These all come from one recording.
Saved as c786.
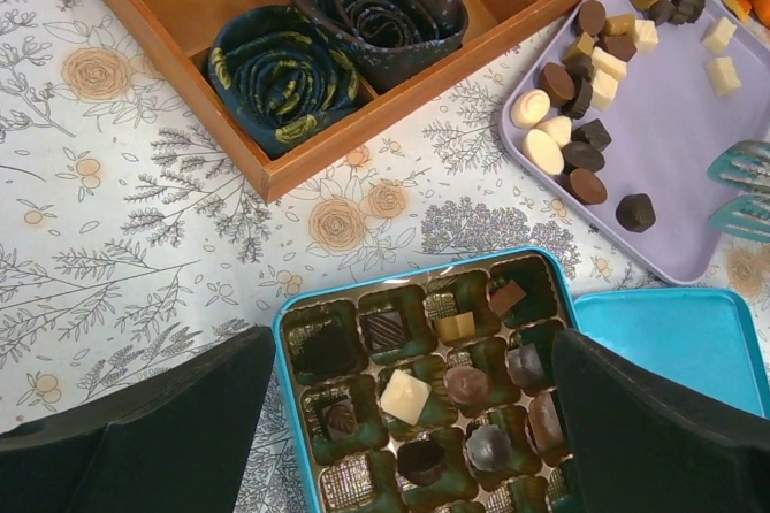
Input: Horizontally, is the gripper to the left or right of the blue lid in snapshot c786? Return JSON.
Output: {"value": "left"}
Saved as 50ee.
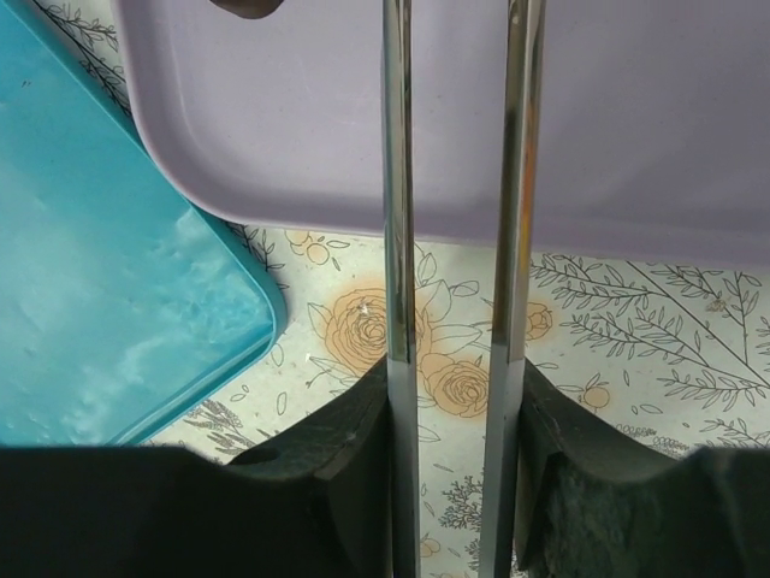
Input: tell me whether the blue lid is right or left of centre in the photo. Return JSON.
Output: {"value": "left"}
